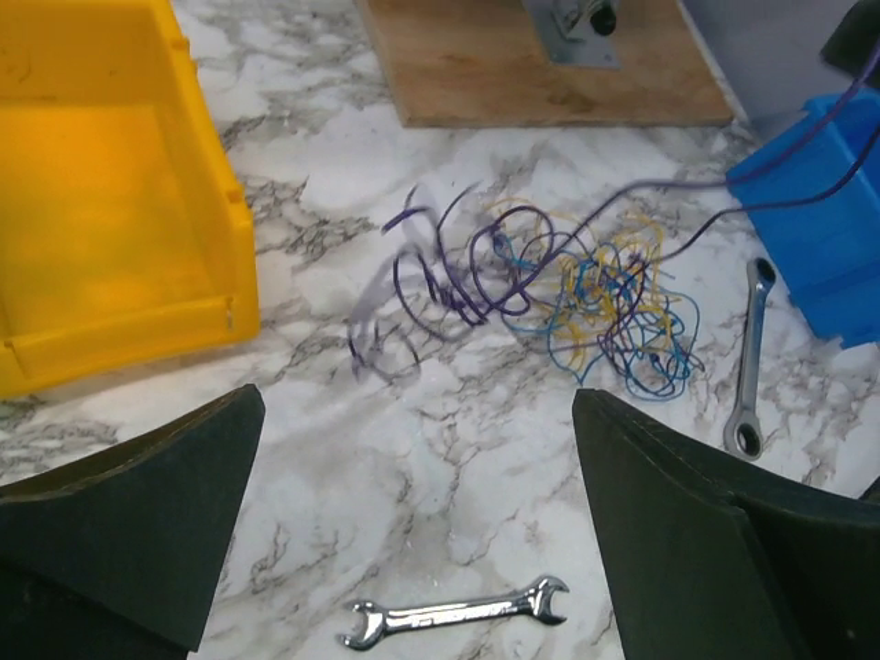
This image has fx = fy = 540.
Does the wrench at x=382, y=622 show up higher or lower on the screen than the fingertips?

lower

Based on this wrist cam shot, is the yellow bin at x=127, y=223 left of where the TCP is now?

yes

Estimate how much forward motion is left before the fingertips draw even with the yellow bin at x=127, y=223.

roughly 6.4 inches

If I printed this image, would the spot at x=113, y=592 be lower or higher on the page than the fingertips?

lower

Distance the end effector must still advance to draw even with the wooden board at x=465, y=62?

roughly 15.4 inches

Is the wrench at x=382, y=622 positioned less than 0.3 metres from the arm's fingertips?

yes

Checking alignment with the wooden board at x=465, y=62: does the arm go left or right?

right

